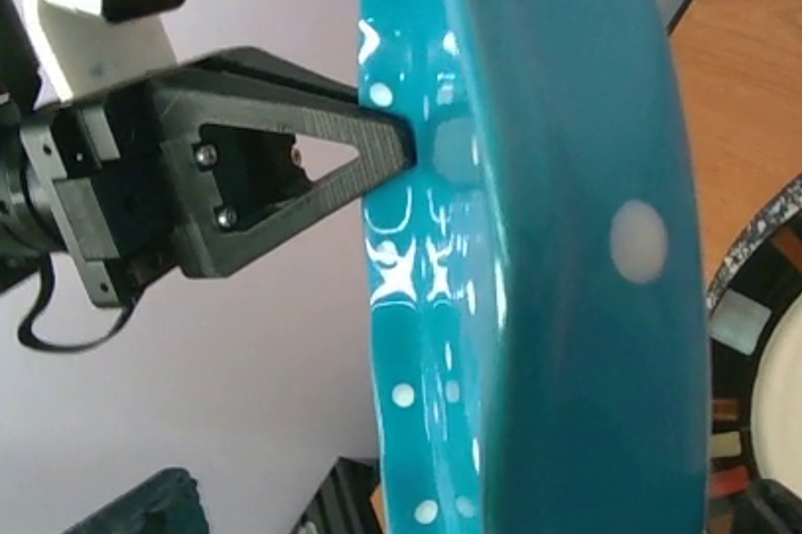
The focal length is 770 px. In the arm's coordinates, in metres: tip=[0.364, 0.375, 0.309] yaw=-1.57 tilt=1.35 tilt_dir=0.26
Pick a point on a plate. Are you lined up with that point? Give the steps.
Plate: pixel (536, 320)
Where the gripper would land if lowered vertically: below the picture
Gap right in the picture ≈ 0.034 m
Gap up in the picture ≈ -0.002 m
Picture right, in the arm's axes = (cos(yaw), sin(yaw)) = (cos(-1.57), sin(-1.57)) = (0.001, -1.000)
Picture up, in the arm's axes = (-sin(yaw), cos(yaw)) = (1.000, 0.001)
Move = gap right × picture right + gap up × picture up = 0.034 × (0.001, -1.000) + (-0.002) × (1.000, 0.001) = (-0.002, -0.034) m
Goal = tip + move = (0.364, 0.375) + (-0.002, -0.034) = (0.362, 0.341) m
Distance to move = √((-0.002)² + (-0.034)²) = 0.034 m
Lined up (within 0.02 m)? 0.034 ≥ 0.02, so no
